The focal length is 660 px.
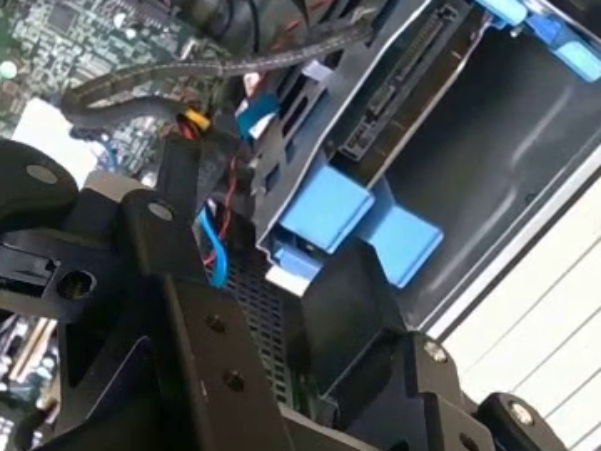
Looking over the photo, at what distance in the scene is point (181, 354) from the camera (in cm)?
8.3

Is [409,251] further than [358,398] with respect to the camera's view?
Yes

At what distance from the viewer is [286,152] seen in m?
0.262

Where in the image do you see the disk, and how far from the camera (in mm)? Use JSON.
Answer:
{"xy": [418, 69], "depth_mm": 210}

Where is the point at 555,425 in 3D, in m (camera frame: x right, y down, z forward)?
(0.183, 0.144, 0.489)

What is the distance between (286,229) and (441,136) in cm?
10.6

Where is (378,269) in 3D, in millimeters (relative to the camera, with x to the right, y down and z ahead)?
(17, 10, 152)

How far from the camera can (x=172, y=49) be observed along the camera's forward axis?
0.328 meters

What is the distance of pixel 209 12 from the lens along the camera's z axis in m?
0.328

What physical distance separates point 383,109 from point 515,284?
0.825 ft

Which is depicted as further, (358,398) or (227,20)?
(227,20)

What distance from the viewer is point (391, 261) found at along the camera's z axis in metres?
0.236

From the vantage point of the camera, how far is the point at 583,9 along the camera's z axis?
19.8 centimetres

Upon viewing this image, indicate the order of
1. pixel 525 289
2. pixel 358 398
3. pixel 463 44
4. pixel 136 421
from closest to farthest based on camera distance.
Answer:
pixel 136 421
pixel 358 398
pixel 463 44
pixel 525 289

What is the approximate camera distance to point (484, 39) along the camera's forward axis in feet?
1.035

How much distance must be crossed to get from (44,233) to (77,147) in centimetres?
26.1

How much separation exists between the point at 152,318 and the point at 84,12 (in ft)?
0.876

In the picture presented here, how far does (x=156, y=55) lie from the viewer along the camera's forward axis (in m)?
0.329
